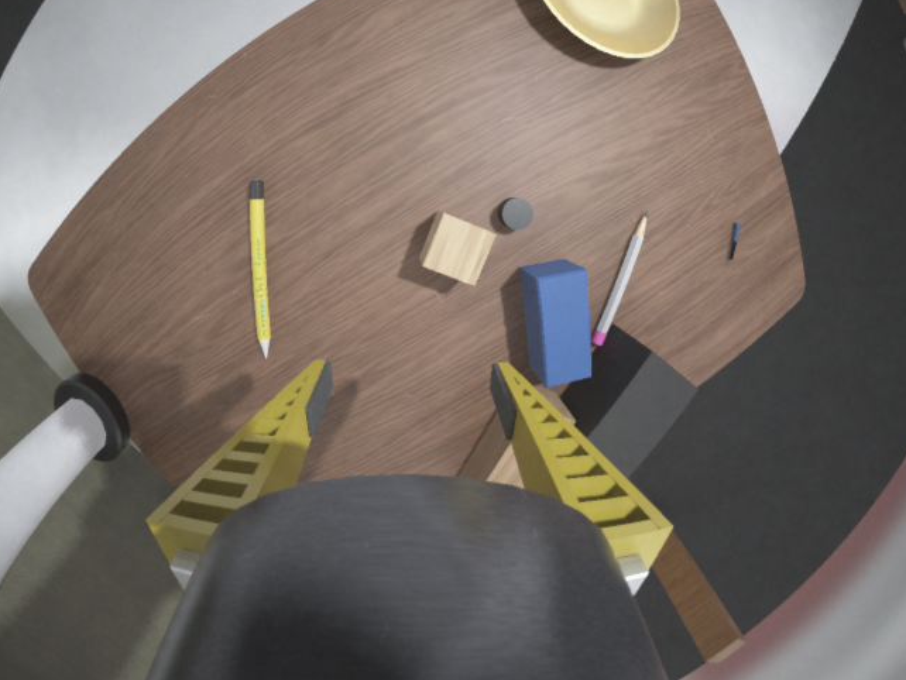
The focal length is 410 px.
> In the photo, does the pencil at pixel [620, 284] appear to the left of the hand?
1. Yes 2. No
2
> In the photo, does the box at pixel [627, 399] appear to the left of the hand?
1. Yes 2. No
2
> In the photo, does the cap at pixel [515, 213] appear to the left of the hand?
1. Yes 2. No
2
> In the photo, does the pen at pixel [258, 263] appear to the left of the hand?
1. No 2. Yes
2
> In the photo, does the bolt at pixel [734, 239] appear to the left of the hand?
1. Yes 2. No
2
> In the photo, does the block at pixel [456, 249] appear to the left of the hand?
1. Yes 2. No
2
